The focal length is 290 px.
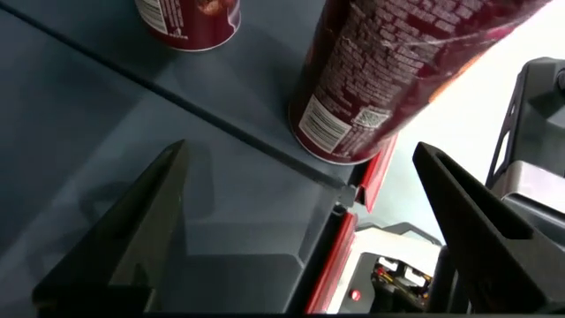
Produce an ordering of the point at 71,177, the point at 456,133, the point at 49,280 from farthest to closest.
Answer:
the point at 456,133
the point at 71,177
the point at 49,280

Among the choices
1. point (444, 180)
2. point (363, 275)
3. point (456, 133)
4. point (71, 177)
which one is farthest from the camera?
point (456, 133)

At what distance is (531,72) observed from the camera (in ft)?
1.44

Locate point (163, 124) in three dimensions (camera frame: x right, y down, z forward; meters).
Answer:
(-0.071, -0.025, 0.175)

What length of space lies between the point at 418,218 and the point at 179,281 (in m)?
1.17

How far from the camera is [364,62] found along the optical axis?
0.342ft

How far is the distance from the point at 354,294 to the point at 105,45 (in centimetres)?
87.4

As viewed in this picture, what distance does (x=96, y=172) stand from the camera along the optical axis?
0.16 meters

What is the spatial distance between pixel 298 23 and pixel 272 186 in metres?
0.13

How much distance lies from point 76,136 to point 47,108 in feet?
0.09

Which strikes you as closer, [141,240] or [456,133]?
[141,240]

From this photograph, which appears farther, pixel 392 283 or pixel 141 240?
pixel 392 283

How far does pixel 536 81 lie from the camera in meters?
0.43

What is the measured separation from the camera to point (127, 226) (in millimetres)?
84

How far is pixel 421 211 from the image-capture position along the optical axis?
1.17 m

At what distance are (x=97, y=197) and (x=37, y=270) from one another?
0.134 feet

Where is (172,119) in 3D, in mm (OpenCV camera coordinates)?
(-66, -28, 177)

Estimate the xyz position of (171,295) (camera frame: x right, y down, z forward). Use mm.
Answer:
(-54, 63, 143)

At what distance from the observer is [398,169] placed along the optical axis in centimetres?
125.6

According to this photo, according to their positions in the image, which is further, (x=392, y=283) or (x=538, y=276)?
(x=392, y=283)

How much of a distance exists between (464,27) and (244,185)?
0.12 metres

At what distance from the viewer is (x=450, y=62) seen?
0.303 feet

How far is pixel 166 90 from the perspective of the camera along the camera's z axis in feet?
0.60
